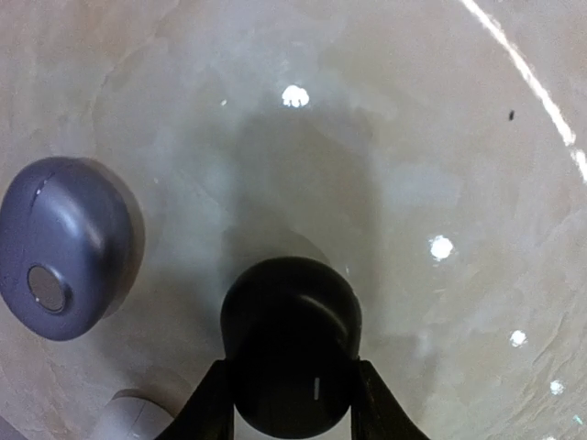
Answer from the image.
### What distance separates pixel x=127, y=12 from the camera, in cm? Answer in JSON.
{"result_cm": 7}

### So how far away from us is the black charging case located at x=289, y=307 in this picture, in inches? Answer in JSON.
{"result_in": 3}

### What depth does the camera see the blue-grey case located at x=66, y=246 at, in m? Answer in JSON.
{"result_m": 0.07}

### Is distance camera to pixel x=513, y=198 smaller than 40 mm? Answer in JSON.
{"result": false}

